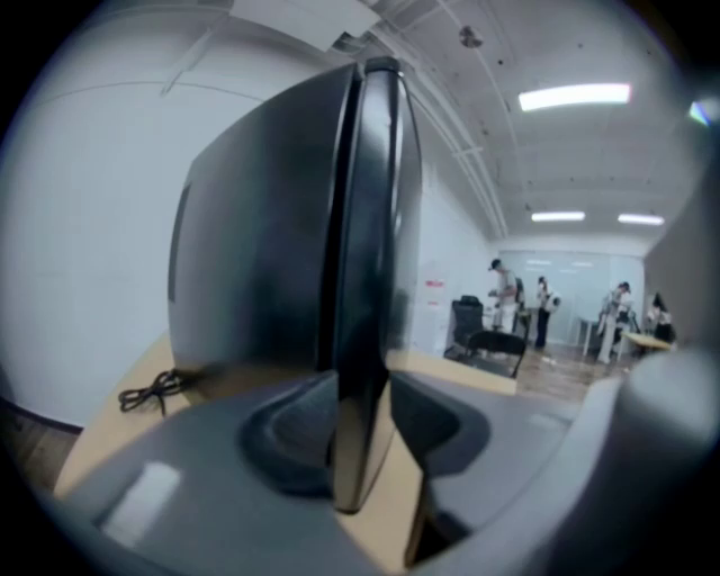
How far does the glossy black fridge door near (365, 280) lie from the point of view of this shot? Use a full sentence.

The glossy black fridge door near (365, 280) has a depth from the camera of 9.8 cm.

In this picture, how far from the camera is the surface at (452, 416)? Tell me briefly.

The camera depth at the surface at (452, 416) is 5.0 cm.

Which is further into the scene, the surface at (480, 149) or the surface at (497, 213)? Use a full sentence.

In this photo, of the surface at (480, 149) and the surface at (497, 213), the more distant one is the surface at (497, 213).

